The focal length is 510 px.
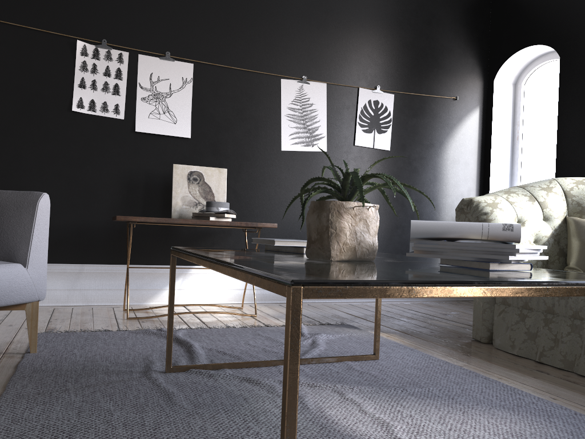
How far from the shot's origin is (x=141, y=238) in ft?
13.8

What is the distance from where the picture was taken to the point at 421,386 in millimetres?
2211

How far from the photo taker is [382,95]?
5.06 m

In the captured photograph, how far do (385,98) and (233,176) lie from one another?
1.76 metres

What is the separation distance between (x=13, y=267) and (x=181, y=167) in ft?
6.15

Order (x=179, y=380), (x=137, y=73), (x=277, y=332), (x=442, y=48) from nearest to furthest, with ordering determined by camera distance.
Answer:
(x=179, y=380), (x=277, y=332), (x=137, y=73), (x=442, y=48)

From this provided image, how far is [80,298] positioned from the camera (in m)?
4.01

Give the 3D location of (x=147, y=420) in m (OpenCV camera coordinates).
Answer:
(-0.48, 0.63, 1.68)

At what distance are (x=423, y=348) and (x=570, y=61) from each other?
10.8 ft

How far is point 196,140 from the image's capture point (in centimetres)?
438

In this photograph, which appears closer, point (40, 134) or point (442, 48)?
point (40, 134)

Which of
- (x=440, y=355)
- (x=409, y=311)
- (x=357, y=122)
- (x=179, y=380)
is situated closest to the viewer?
(x=179, y=380)

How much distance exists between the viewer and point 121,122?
4149mm

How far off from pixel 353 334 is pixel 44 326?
6.38ft

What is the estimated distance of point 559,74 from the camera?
15.5ft

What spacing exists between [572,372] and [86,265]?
3.44m

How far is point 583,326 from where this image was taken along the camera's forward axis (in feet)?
8.50

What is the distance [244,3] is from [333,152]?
5.11 ft

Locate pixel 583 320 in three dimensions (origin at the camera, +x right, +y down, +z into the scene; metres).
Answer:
(1.49, 0.46, 2.60)

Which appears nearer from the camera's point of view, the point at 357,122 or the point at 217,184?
the point at 217,184

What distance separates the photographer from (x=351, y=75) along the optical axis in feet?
16.2

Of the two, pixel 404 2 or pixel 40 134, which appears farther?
pixel 404 2

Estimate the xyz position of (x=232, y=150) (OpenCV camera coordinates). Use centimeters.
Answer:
(-53, -70, 450)
